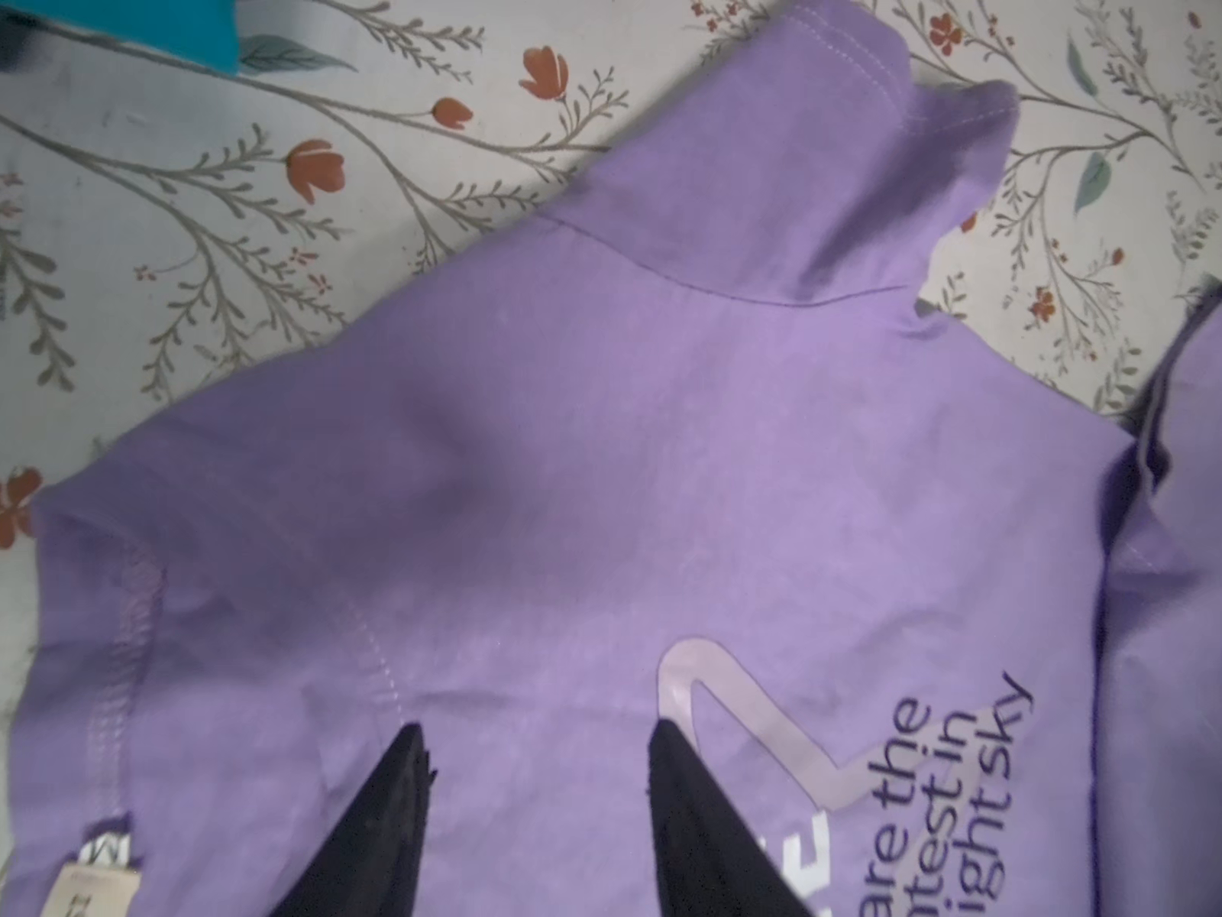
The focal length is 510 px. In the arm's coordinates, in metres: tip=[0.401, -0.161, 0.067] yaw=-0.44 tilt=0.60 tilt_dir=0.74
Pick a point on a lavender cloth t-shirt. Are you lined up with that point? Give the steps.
Lavender cloth t-shirt: at (644, 479)
Going straight down, the gripper lands at: (484, 668)
Error right in the picture ≈ 0.049 m
Error up in the picture ≈ 0.049 m
Picture right, in the arm's axes = (cos(yaw), sin(yaw)) = (cos(-0.44), sin(-0.44)) = (0.905, -0.426)
Picture up, in the arm's axes = (-sin(yaw), cos(yaw)) = (0.426, 0.905)
Move = error right * picture right + error up * picture up = 0.049 * (0.905, -0.426) + 0.049 * (0.426, 0.905) = (0.065, 0.023) m
Target = tip + move = (0.401, -0.161) + (0.065, 0.023) = (0.466, -0.138) m
Length of the move = sqrt(0.065^2 + 0.023^2) = 0.069 m
Lined up (within 0.02 m)? 0.069 >= 0.02, so no
